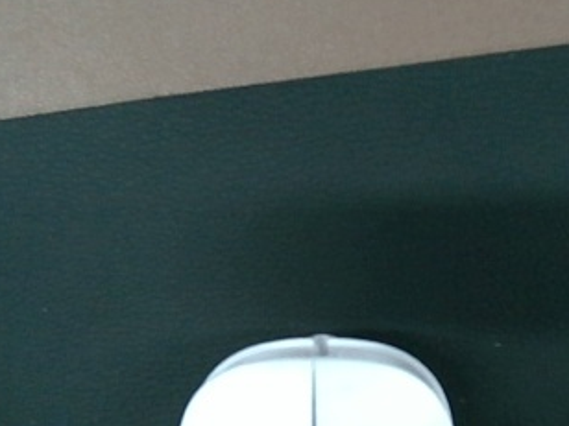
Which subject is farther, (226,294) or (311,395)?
(226,294)

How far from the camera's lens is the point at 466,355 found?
16.0cm

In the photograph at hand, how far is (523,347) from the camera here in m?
0.159

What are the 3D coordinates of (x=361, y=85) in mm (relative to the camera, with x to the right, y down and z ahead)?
(17, -28, 164)

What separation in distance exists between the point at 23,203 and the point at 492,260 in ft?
0.354

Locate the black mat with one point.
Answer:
(309, 225)

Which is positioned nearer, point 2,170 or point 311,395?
point 311,395

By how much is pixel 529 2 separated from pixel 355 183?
0.181ft

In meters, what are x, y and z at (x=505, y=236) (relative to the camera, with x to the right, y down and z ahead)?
(0.050, 0.005, 0.159)

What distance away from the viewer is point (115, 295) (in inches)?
6.68

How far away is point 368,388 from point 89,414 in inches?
2.95

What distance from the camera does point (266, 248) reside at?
16.5 centimetres

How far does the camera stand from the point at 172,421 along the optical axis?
16.8 cm

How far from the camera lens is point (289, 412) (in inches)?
5.15

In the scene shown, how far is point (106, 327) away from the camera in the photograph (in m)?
0.170

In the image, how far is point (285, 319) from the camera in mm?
165

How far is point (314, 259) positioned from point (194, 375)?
3.9 cm
